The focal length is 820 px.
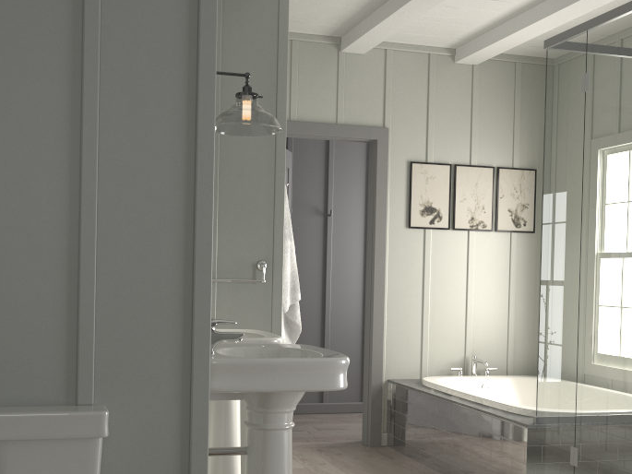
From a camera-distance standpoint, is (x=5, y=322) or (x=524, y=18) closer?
(x=5, y=322)

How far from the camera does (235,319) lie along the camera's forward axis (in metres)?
4.27

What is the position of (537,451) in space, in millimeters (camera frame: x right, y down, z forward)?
(1091, 1061, 4056)

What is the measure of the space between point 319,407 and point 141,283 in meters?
4.66

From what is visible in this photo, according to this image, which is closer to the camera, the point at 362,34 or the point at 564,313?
the point at 564,313

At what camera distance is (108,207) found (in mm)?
2364

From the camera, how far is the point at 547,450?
3980 millimetres

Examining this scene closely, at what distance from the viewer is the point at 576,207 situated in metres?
3.88

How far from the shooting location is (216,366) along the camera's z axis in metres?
2.61

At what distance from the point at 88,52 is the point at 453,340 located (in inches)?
159

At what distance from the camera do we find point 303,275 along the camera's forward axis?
6.85 m

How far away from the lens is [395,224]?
571 centimetres

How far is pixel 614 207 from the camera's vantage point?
363 centimetres

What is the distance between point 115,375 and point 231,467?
143 cm

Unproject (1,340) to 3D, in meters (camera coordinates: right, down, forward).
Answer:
(-0.90, 0.29, 2.25)

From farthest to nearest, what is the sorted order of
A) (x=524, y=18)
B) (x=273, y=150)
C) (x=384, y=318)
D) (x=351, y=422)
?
1. (x=351, y=422)
2. (x=384, y=318)
3. (x=524, y=18)
4. (x=273, y=150)

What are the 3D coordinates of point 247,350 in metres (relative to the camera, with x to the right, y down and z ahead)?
(-0.27, 0.44, 3.13)

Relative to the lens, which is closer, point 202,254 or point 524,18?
point 202,254

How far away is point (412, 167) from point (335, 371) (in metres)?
3.20

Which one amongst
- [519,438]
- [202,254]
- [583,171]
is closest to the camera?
[202,254]

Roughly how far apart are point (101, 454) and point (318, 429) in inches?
156

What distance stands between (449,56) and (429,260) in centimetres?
144

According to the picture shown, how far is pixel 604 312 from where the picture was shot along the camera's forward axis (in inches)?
144
